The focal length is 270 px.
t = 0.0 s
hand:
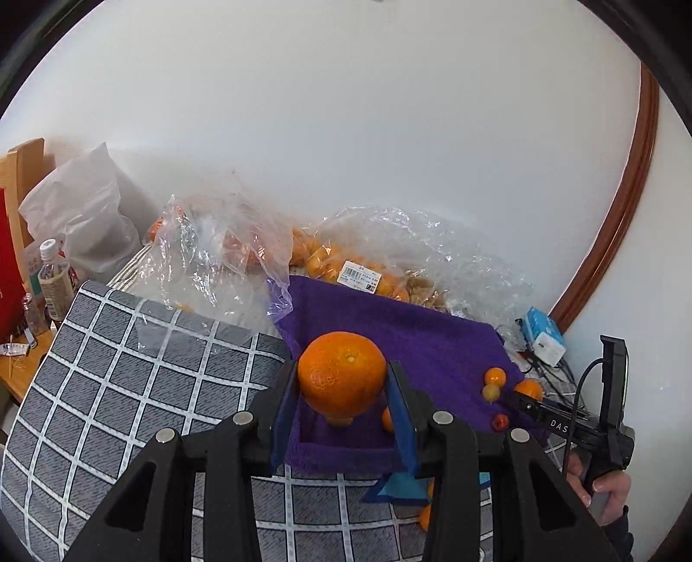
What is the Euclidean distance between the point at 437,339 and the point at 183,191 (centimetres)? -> I get 49.3 cm.
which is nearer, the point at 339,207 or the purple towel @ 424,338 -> The purple towel @ 424,338, by the look of it.
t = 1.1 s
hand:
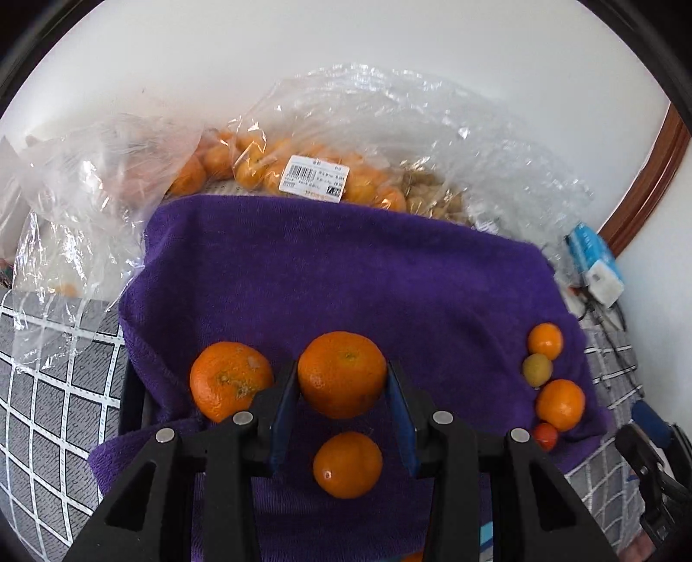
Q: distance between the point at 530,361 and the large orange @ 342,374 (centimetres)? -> Somewhere around 15.8 cm.
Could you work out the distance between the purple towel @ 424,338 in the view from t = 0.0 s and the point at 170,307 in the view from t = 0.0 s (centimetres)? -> Close to 32.1 cm.
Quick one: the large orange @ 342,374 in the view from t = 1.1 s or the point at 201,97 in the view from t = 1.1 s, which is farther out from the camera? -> The point at 201,97 in the view from t = 1.1 s.
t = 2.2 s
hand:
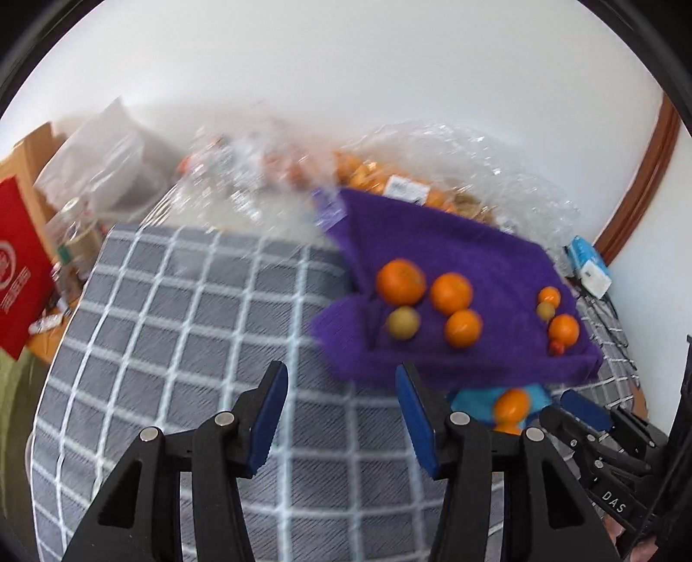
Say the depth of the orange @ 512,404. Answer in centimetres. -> Roughly 16.8 cm from the viewpoint.
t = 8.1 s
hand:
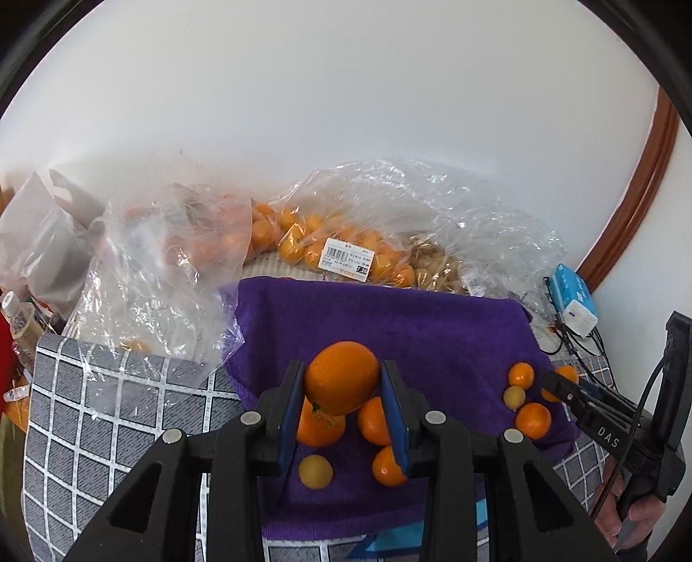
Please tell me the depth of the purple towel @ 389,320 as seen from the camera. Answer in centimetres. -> Estimated at 27.0 cm.
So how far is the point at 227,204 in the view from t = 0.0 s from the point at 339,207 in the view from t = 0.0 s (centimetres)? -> My estimate is 19.6 cm.
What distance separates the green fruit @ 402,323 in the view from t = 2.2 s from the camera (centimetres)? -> Its depth is about 19.5 cm.
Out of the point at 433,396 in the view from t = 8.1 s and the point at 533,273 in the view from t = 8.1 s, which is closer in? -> Pretty sure it's the point at 433,396 in the view from t = 8.1 s.
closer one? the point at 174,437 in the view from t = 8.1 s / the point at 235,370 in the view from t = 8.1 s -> The point at 174,437 in the view from t = 8.1 s, by the look of it.
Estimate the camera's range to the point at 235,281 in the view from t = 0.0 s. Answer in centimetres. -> 27.3 cm from the camera.
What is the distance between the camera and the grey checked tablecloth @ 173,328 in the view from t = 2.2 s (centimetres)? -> Approximately 17.1 cm.
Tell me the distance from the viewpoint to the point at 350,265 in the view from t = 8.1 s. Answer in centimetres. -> Around 29.7 cm.
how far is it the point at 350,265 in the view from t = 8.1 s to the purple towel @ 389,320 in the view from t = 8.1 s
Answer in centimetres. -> Around 7.6 cm.
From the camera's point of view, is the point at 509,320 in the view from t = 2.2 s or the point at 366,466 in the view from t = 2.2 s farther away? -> The point at 509,320 in the view from t = 2.2 s sits farther back.
